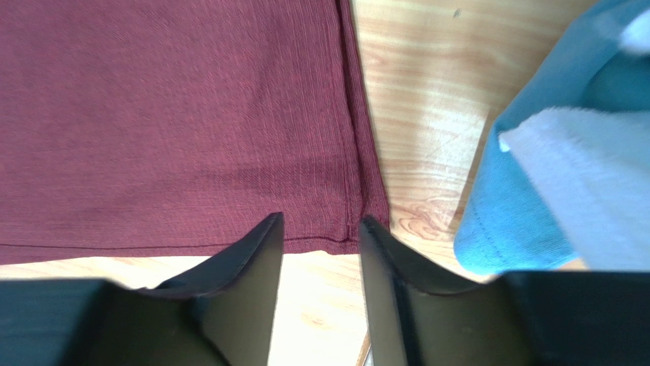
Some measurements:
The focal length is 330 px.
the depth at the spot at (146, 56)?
190 mm
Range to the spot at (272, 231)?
119 mm
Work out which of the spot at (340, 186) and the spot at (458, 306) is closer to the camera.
the spot at (458, 306)
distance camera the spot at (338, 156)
188 mm
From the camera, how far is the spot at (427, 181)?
182 mm
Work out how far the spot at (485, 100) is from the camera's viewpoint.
161 mm
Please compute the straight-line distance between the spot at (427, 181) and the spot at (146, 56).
178 mm
